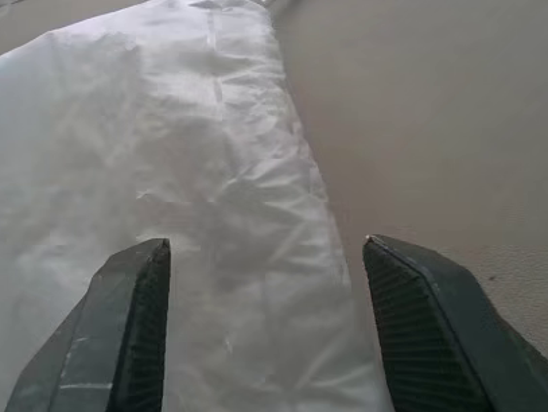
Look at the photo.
Operator: Is point <275, 203> more than 5.8 centimeters from where the picture was taken? (Y/N)
Robot: Y
Operator: Is point <120, 280> more than 4.2 centimeters from where the picture was taken? (Y/N)
Robot: Y
Operator: Is point <374, 391> more than 15 centimeters from where the picture was taken? (Y/N)
Robot: N
Operator: Is point <432, 292> more than 5 centimeters from where the picture was taken? (Y/N)
Robot: Y
Operator: Is point <195, 140> more than 9 centimeters from where the picture was taken? (Y/N)
Robot: Y
